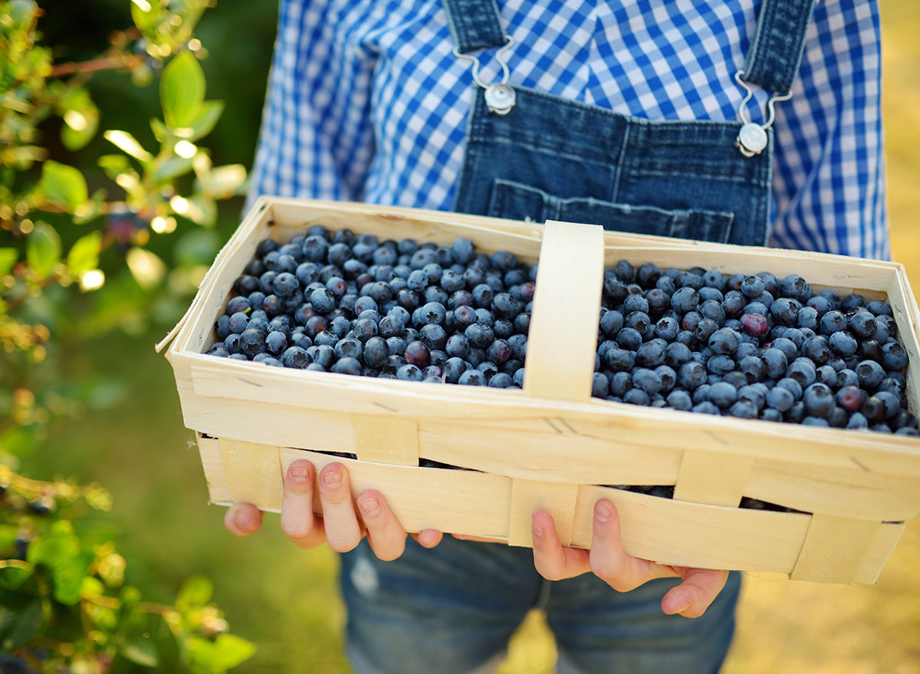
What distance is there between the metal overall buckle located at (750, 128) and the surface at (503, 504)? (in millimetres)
about 246 mm
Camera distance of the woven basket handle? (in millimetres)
about 406 mm
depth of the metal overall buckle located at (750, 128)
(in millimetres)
about 500 mm
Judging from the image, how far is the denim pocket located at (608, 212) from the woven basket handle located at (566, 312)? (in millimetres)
about 138 mm
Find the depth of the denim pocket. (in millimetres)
about 524 mm
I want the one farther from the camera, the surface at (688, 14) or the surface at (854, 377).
the surface at (688, 14)
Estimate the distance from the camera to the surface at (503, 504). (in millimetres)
about 457 mm
